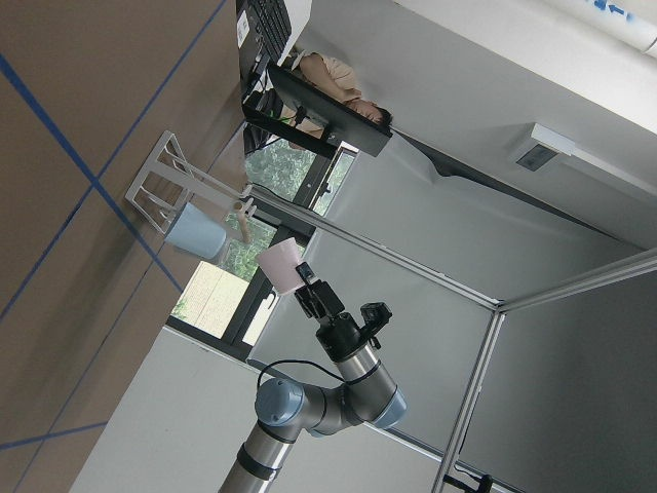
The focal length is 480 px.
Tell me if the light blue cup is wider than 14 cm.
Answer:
No.
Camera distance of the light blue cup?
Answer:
76.7 cm.
